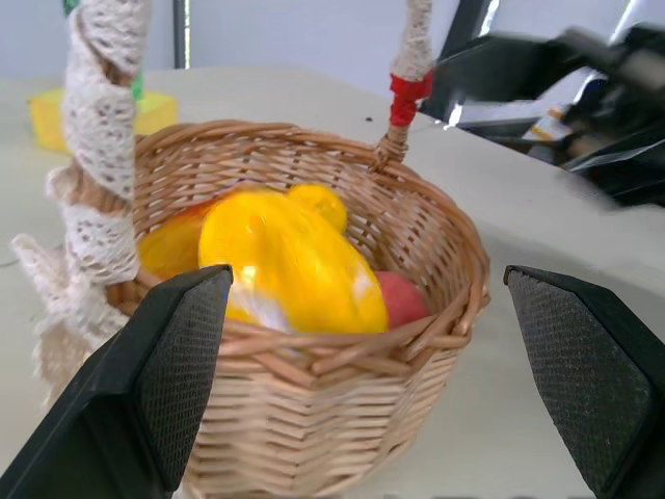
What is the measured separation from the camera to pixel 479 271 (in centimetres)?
18.6

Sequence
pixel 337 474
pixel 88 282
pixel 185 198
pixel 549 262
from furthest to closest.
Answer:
pixel 549 262, pixel 185 198, pixel 337 474, pixel 88 282

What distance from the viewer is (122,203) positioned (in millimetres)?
113

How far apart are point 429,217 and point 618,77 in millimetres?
110

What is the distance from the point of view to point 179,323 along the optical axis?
0.239ft

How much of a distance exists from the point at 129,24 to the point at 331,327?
0.386ft

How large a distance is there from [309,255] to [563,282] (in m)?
0.108

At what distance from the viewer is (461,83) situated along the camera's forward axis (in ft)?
0.569

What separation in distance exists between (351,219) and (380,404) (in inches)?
6.24

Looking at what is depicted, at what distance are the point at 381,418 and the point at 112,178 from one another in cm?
12.1

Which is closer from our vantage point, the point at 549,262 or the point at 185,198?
the point at 185,198

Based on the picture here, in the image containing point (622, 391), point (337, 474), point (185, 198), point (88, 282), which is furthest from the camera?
point (185, 198)

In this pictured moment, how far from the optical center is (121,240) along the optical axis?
117mm

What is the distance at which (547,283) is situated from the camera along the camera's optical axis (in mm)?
85

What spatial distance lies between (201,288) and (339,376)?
0.189ft

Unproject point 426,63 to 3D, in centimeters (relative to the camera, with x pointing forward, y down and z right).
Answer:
(21.4, -9.8, 4.9)

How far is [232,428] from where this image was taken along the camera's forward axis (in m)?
0.138

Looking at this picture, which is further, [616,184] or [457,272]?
[457,272]

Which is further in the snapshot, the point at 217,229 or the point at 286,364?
the point at 217,229

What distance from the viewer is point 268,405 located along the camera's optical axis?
13.1 centimetres

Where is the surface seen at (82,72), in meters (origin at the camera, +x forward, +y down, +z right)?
(0.097, -0.043, -0.060)

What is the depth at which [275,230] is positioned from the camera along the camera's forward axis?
7.01 inches

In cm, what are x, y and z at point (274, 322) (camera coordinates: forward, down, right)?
(16.2, 2.8, -2.3)
